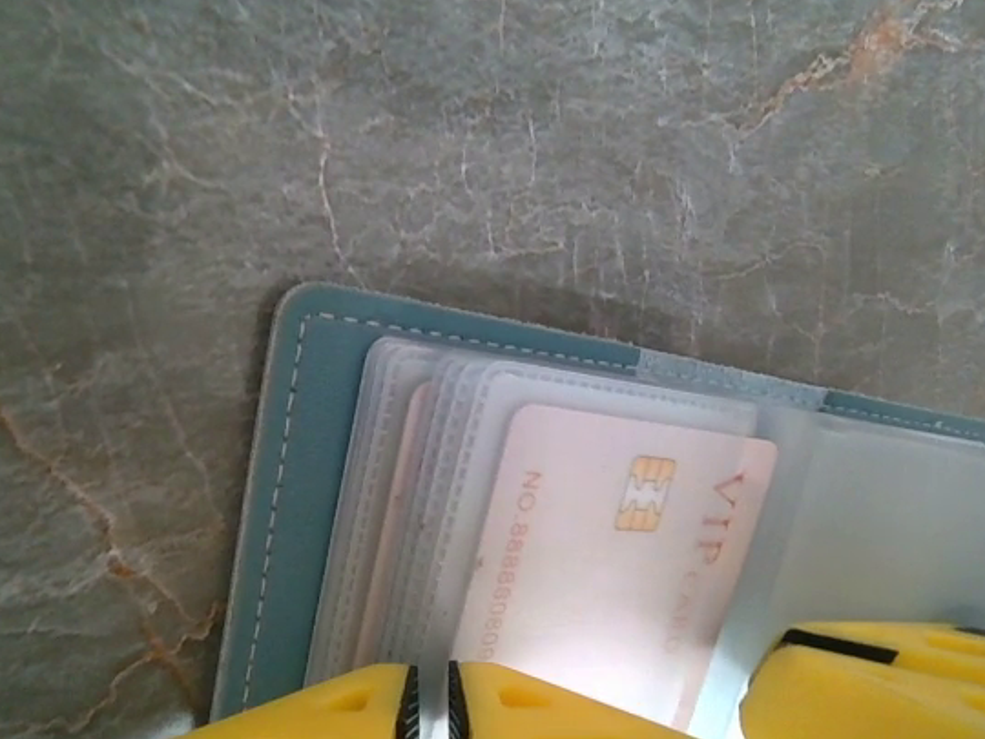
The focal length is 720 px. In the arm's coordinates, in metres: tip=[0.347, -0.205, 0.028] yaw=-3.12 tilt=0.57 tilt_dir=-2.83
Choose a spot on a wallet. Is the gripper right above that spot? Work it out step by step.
Wallet: pixel (889, 520)
Where the gripper would land: (426, 689)
Error right in the picture ≈ 0.100 m
Error up in the picture ≈ 0.003 m
Picture right, in the arm's axes = (cos(yaw), sin(yaw)) = (cos(-3.12), sin(-3.12)) = (-1.000, -0.022)
Picture up, in the arm's axes = (-sin(yaw), cos(yaw)) = (0.022, -1.000)
Move = error right * picture right + error up * picture up = 0.100 * (-1.000, -0.022) + 0.003 * (0.022, -1.000) = (-0.100, -0.005) m
Target = tip + move = (0.347, -0.205) + (-0.100, -0.005) = (0.247, -0.210) m
Distance to move = sqrt((-0.100)^2 + (-0.005)^2) = 0.100 m
Lined up (within 0.02 m)? 0.100 >= 0.02, so no
